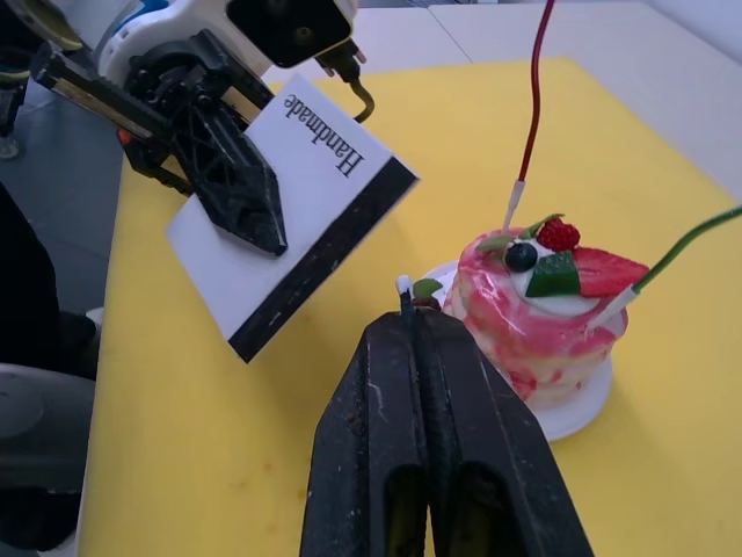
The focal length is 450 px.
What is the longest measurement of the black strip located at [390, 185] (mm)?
Looks like 75 millimeters.
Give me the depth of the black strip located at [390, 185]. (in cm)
Its depth is about 13.1 centimeters.
